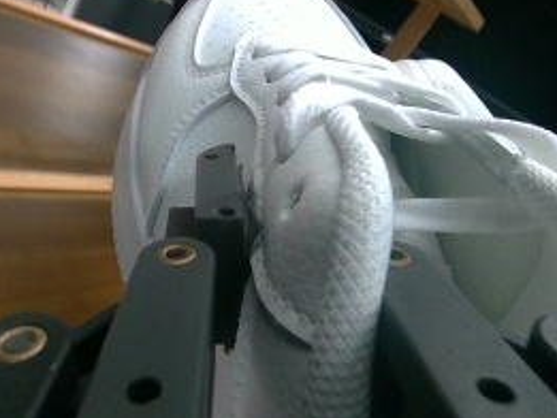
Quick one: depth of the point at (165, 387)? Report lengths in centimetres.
5.1
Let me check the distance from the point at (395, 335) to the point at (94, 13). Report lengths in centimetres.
214.6
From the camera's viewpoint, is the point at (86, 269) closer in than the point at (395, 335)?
no
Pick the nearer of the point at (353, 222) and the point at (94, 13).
point at (353, 222)
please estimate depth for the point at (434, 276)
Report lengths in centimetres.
7.7
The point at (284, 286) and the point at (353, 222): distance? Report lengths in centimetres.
1.7
